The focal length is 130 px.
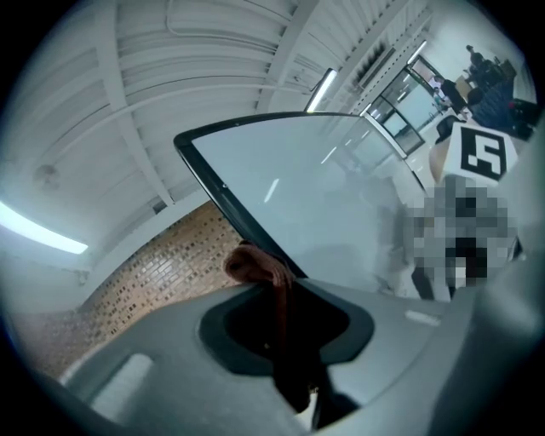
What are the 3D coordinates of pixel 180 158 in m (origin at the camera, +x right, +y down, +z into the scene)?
(-1.147, -0.678, 1.212)

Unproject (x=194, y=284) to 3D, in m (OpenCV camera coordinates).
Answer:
(-0.924, 0.733, 1.176)

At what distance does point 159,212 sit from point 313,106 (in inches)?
100.21

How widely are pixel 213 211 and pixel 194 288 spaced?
3.192 feet

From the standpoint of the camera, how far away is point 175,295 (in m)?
1.048

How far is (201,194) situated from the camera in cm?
168.6

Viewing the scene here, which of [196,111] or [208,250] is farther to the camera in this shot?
[208,250]

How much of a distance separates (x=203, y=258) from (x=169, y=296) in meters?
0.589

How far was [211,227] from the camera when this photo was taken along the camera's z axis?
5.009 ft

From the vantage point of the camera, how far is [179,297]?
1056mm

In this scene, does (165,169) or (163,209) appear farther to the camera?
(163,209)

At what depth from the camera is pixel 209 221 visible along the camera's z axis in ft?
5.089

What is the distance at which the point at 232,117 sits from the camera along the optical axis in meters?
1.287

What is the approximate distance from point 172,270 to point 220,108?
1.843m

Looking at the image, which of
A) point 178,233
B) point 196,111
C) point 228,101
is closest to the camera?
point 196,111

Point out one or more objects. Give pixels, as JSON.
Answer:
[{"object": "brownish cloth", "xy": [255, 266]}]

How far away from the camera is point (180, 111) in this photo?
801mm

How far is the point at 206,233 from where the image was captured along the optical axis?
4.818 ft
